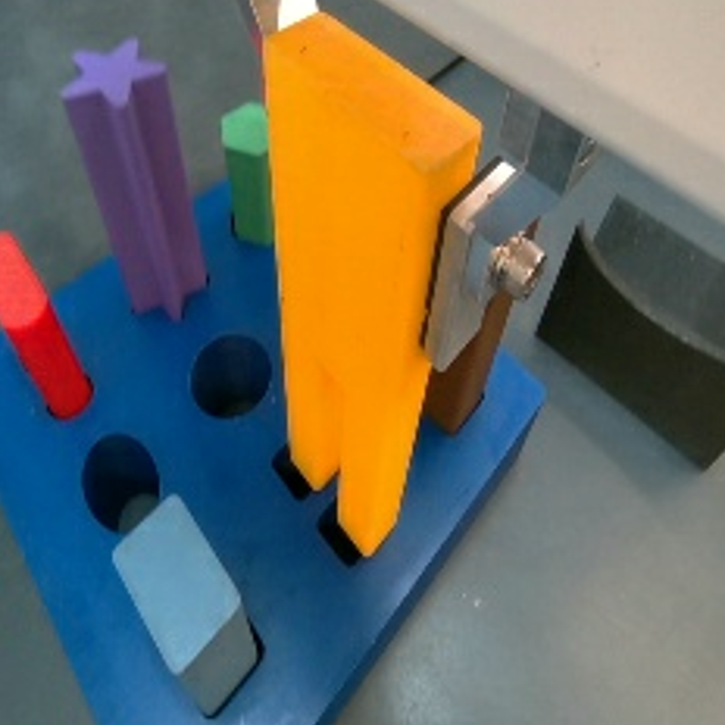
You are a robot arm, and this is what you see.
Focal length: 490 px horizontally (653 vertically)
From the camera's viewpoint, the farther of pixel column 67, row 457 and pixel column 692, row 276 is pixel column 692, row 276.
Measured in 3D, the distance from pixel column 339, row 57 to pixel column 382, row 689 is 0.213 m.
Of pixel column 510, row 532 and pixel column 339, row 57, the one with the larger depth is pixel column 510, row 532.
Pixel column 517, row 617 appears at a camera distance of 0.258 m.
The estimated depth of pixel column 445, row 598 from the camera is 0.260 m.
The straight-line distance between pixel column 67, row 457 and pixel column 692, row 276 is 0.404 m.
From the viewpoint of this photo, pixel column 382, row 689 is 0.238 m away.
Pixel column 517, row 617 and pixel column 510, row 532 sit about 0.035 m from each other.
